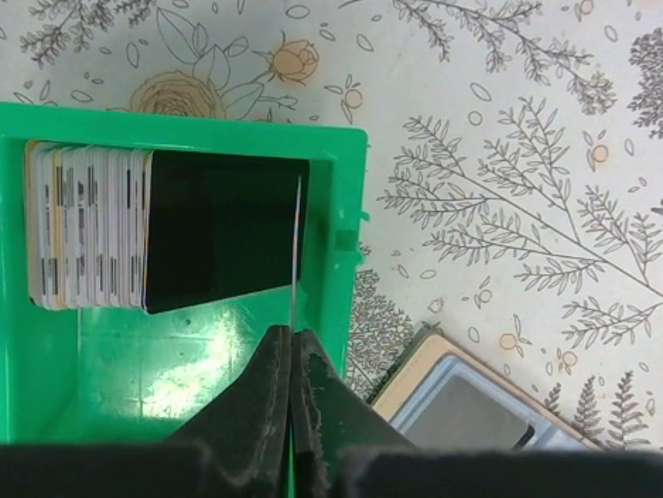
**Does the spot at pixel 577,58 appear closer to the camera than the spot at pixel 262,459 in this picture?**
no

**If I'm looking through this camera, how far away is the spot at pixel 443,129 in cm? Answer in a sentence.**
It's 27.4 centimetres away.

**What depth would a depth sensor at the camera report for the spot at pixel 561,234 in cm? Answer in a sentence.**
The spot at pixel 561,234 sits about 29.2 centimetres away.

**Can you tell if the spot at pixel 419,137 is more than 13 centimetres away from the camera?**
yes

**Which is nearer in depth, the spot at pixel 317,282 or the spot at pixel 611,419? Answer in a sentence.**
The spot at pixel 317,282 is closer.

